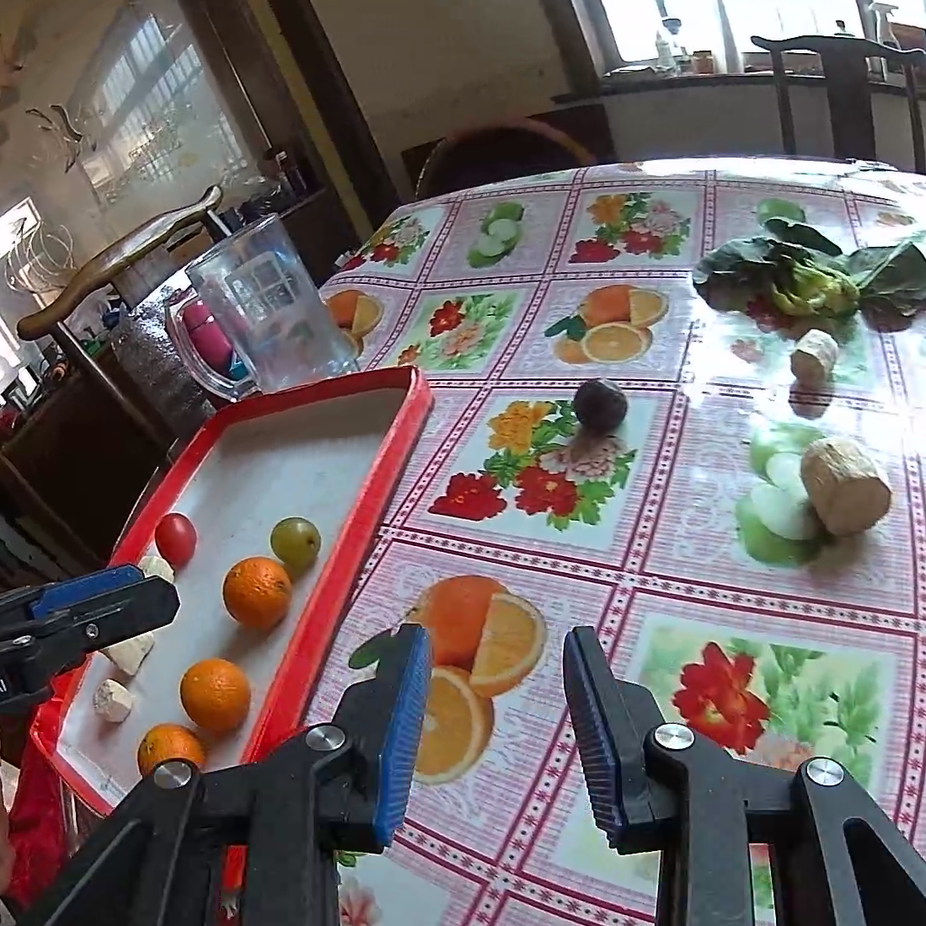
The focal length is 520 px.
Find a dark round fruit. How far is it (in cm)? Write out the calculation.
Location: (601, 403)
Edges: (588, 381), (613, 431)
Size in pixels = √((613 - 588)² + (431 - 381)²) = 56 px
True size ≈ 2.8 cm
Distance from the camera = focal length · true size / size in pixels = 520 · 2.8 / 56 = 26.0 cm
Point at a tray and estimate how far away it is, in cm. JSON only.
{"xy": [324, 452], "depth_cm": 33.2}
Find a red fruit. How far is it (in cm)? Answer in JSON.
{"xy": [174, 536], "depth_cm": 29.7}
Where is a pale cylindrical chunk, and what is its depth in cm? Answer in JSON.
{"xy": [848, 490], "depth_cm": 16.2}
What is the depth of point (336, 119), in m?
1.352
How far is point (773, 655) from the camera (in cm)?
15.9
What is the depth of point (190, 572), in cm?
29.8
